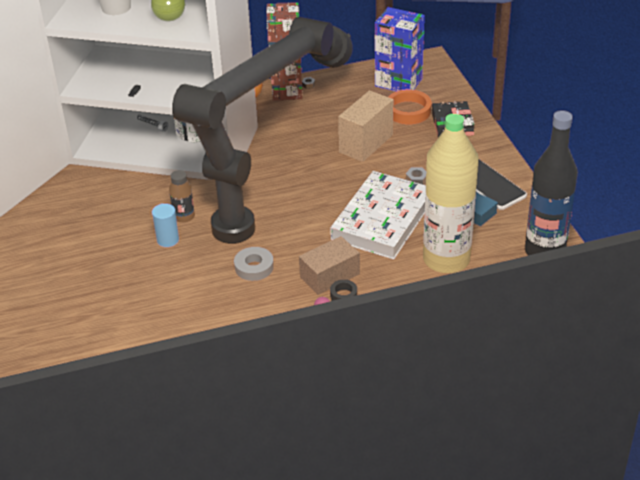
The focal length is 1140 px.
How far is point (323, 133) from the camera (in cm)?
241.6
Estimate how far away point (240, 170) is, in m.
2.057
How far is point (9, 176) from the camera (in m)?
2.217
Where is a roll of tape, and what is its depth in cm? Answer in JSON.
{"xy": [411, 98], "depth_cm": 249.1}
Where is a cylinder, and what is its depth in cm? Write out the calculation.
Location: (165, 225)
Endpoints: (162, 204), (168, 246)
Size in pixels = sqrt((168 - 162)^2 + (246 - 204)^2) = 42 px
True size ≈ 8.2 cm
Distance from the camera = focal length * true size / size in pixels = 1140 * 8.2 / 42 = 222.6 cm
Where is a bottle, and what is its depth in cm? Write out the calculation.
Location: (552, 192)
Endpoints: (532, 181), (575, 187)
Size in pixels = sqrt((575 - 532)^2 + (187 - 181)^2) = 43 px
True size ≈ 7.5 cm
Distance from the camera = focal length * true size / size in pixels = 1140 * 7.5 / 43 = 198.8 cm
